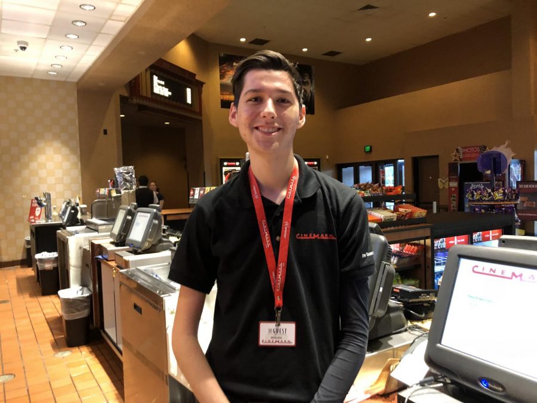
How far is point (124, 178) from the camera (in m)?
4.973
